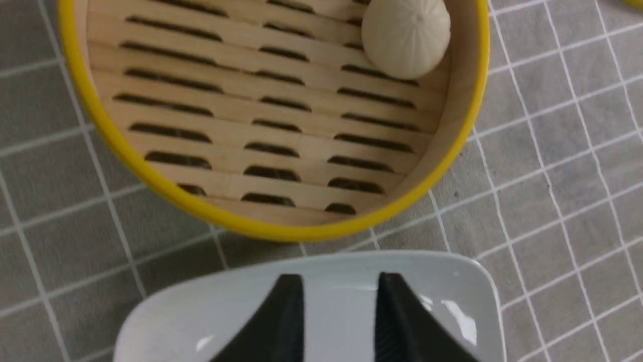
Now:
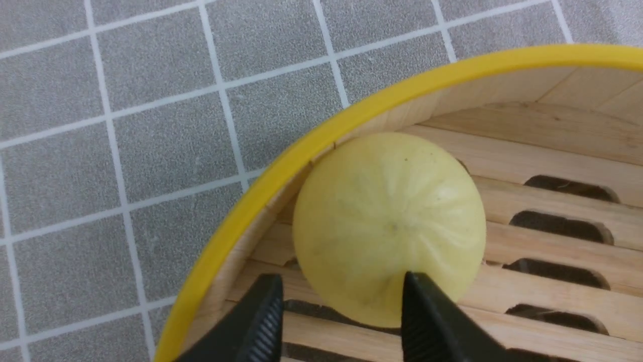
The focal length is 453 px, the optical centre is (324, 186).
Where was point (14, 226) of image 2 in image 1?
out of view
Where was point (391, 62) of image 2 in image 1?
out of view
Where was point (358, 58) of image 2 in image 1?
out of view
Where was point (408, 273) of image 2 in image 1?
on the gripper
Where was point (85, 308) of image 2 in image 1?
out of view
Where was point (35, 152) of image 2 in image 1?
out of view
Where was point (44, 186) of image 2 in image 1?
out of view
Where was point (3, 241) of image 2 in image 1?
out of view
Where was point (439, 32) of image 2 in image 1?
out of view
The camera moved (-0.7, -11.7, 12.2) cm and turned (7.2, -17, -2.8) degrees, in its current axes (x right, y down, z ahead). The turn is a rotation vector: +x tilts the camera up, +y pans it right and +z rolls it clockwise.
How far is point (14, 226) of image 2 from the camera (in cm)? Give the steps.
Match in image 1: out of view, so can't triangulate
Depth by eye: about 18.8 cm
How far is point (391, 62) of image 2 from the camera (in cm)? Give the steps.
Match in image 1: out of view, so can't triangulate
Depth by eye: about 19.6 cm
